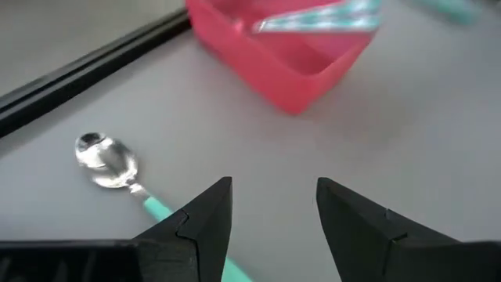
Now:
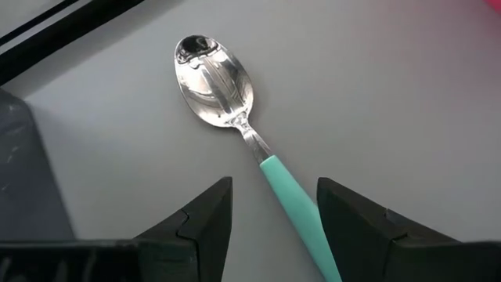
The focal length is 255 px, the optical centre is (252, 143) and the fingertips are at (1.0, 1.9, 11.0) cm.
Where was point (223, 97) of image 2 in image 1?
[113, 167]
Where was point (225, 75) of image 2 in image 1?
[113, 153]
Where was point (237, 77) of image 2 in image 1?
[122, 153]
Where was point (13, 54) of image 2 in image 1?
out of view
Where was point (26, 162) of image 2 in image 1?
out of view
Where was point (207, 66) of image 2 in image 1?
[100, 149]
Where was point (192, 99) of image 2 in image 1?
[89, 172]
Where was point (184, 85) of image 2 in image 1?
[83, 164]
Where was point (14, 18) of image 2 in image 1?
out of view
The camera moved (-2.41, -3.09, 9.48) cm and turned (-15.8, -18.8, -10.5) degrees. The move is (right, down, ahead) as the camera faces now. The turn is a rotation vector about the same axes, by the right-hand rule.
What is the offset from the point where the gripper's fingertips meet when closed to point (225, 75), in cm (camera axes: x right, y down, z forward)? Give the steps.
In image 1: (113, 153)
Lens distortion: small, but the point shifts too little to triangulate reliably
Depth by eye ≈ 14.2 cm
Right of the camera = (x - centre x) · depth / focal length = (225 - 252) · 14.2 / 255 = -1.5 cm
Down from the camera = (y - centre y) · depth / focal length = (75 - 143) · 14.2 / 255 = -3.8 cm
From the fingertips = (right, down, depth) - fingertips = (-1.5, -3.8, 14.2) - (1.0, 1.9, 11.0) = (-2.5, -5.7, 3.2) cm
Between the fingers? no
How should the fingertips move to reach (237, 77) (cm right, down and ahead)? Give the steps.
In image 1: (122, 153)
Lens distortion: small, but the point shifts too little to triangulate reliably
Depth by eye ≈ 14.2 cm
Right of the camera = (x - centre x) · depth / focal length = (237 - 252) · 14.2 / 255 = -0.8 cm
Down from the camera = (y - centre y) · depth / focal length = (77 - 143) · 14.2 / 255 = -3.7 cm
From the fingertips = (right, down, depth) - fingertips = (-0.8, -3.7, 14.2) - (1.0, 1.9, 11.0) = (-1.8, -5.6, 3.2) cm
Between the fingers? no
